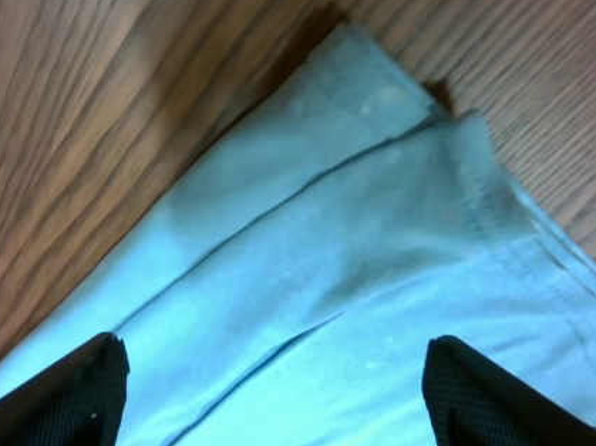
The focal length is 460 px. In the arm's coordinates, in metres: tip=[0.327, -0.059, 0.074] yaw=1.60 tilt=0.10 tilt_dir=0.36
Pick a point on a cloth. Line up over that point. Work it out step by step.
Cloth: pixel (346, 240)
Where the gripper would land: (268, 177)
Offset right in the picture ≈ 0.030 m
Offset up in the picture ≈ -0.027 m
Picture right, in the arm's axes = (cos(yaw), sin(yaw)) = (cos(1.60), sin(1.60)) = (-0.029, 1.000)
Picture up, in the arm's axes = (-sin(yaw), cos(yaw)) = (-1.000, -0.029)
Move = offset right * picture right + offset up * picture up = 0.030 * (-0.029, 1.000) + (-0.027) * (-1.000, -0.029) = (0.026, 0.031) m
Goal = tip + move = (0.327, -0.059) + (0.026, 0.031) = (0.353, -0.028) m
Distance to move = sqrt(0.026^2 + 0.031^2) = 0.040 m
Lined up before the move (within 0.02 m)? 0.040 >= 0.02, so no
